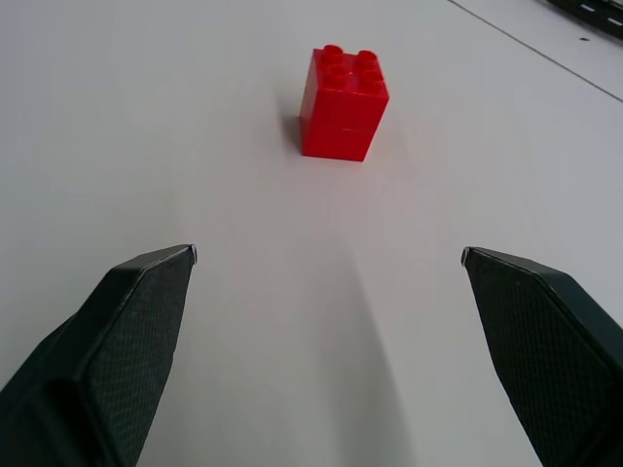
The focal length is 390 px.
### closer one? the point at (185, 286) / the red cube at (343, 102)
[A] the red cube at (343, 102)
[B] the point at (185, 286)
B

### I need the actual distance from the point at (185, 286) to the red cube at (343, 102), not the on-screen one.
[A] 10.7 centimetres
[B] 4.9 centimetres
A

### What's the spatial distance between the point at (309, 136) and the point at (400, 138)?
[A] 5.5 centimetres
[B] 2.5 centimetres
A

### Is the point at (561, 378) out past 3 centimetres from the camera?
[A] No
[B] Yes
B

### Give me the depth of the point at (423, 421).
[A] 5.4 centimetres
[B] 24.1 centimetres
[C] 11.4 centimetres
C

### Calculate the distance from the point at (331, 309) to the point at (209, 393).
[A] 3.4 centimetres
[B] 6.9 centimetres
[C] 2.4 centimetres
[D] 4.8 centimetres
D

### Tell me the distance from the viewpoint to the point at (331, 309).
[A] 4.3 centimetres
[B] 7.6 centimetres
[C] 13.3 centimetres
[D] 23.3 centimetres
C

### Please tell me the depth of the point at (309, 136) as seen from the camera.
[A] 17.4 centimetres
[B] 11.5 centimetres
A

